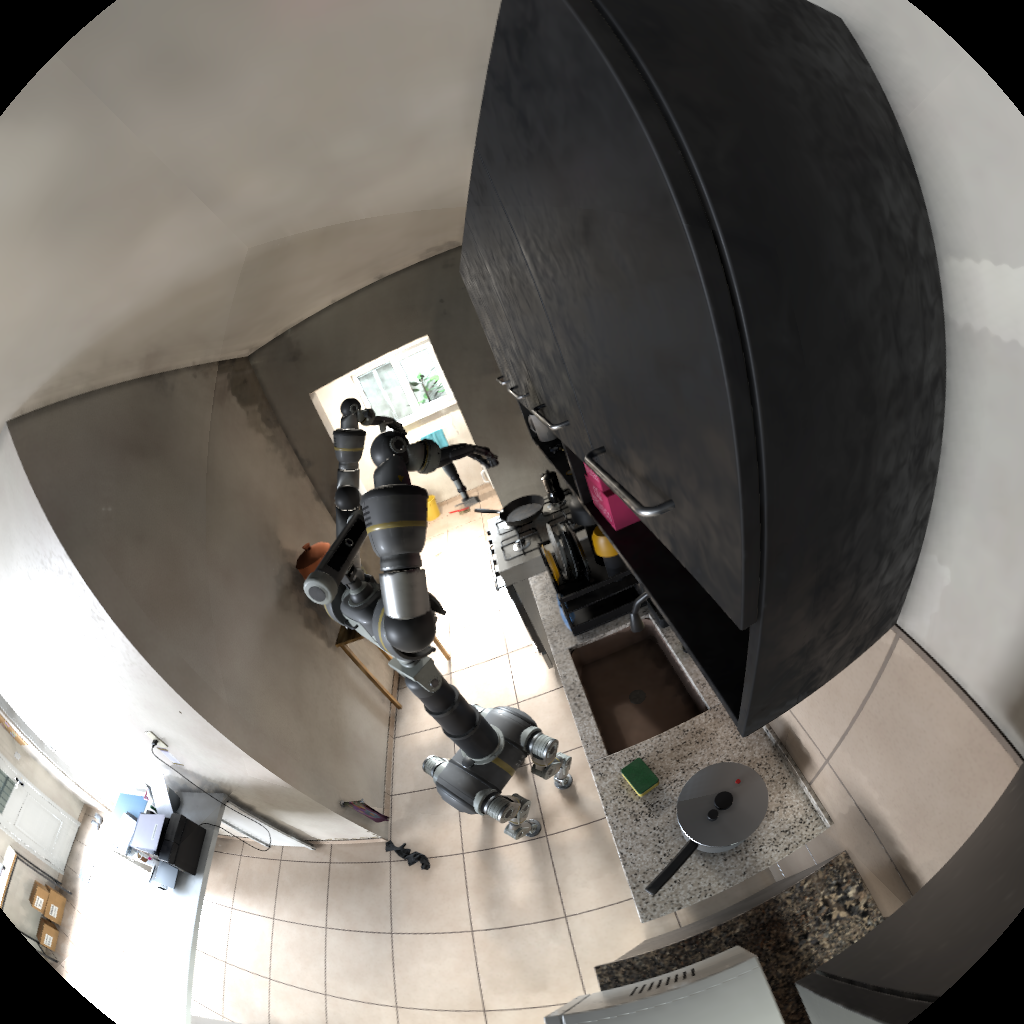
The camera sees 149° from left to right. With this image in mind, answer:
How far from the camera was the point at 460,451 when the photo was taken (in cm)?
71.7

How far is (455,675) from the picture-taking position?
8.559 feet

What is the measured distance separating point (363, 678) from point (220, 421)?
1846mm

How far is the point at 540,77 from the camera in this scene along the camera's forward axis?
4.97 inches

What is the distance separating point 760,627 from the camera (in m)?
0.234

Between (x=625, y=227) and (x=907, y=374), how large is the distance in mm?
232

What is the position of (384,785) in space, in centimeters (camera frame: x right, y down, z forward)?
(-77.1, 165.3, 186.8)

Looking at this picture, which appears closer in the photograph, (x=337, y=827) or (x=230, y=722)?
(x=230, y=722)

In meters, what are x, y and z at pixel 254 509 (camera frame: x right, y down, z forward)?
(-1.462, -0.014, 1.883)

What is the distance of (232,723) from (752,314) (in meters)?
1.842

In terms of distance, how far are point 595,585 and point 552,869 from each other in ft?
4.592

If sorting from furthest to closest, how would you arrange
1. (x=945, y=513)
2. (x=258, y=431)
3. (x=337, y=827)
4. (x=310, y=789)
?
(x=258, y=431) > (x=337, y=827) > (x=310, y=789) > (x=945, y=513)

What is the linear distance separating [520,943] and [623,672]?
4.565 ft

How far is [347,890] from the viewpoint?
1.288m

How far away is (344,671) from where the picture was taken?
2130mm

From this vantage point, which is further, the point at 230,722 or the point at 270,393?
the point at 270,393

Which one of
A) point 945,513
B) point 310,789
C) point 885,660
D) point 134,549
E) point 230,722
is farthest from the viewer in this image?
point 310,789

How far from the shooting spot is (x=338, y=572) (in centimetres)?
87.3

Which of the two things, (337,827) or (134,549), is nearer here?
(134,549)

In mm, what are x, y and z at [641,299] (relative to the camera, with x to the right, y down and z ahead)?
(75, -123, 194)

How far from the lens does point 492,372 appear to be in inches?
101.19

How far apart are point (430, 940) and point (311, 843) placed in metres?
1.027

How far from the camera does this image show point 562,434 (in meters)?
0.645
